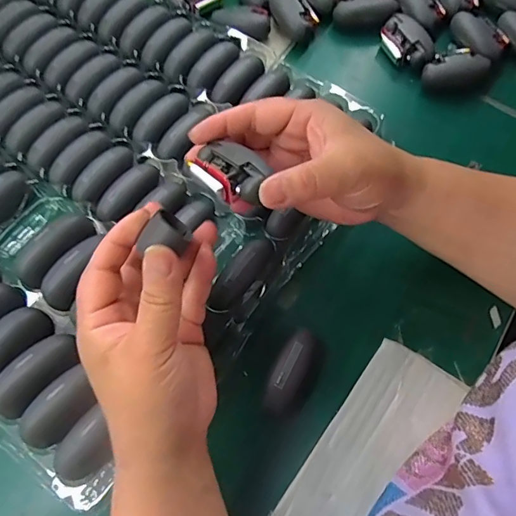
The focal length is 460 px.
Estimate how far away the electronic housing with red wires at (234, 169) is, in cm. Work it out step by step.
Edges: (197, 153), (261, 205)
Physical span ≈ 5.2 cm
Apparent span = sqrt((261 - 197)^2 + (205 - 153)^2) = 82 px
Distance = focal length * physical span / apparent span = 460 * 5.2 / 82 = 29.2 cm
